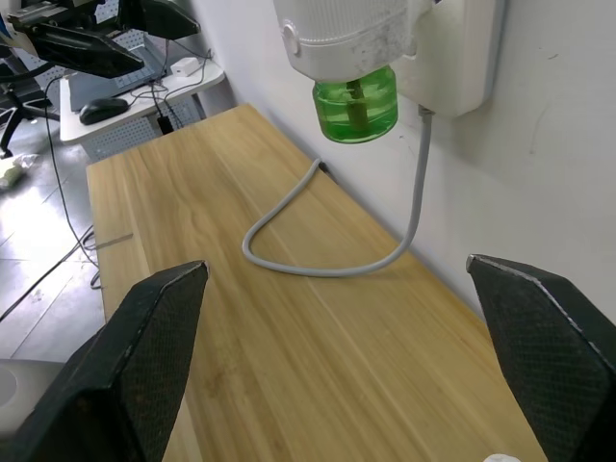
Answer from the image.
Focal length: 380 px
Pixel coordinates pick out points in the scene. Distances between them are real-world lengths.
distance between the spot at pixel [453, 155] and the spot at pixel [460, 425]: 0.183 metres
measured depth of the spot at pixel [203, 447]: 0.272 metres
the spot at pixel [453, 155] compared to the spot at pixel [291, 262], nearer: the spot at pixel [453, 155]
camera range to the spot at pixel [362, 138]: 0.205 metres
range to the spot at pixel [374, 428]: 0.260 metres
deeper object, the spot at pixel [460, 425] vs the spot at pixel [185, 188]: the spot at pixel [185, 188]
